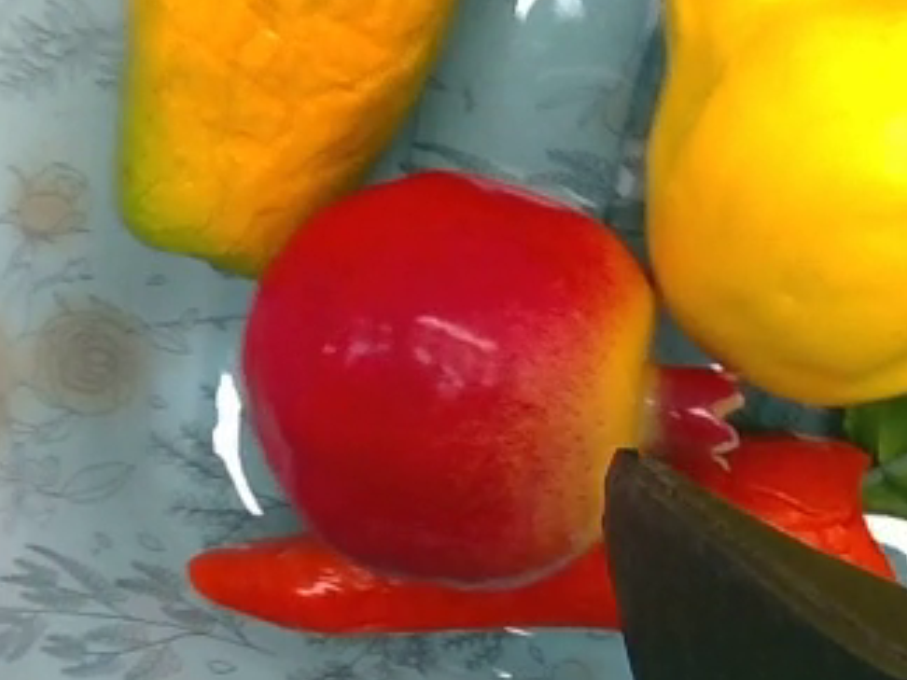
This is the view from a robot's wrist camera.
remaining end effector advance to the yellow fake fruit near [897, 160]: 0.030m
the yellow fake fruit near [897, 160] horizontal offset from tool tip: right by 0.080m
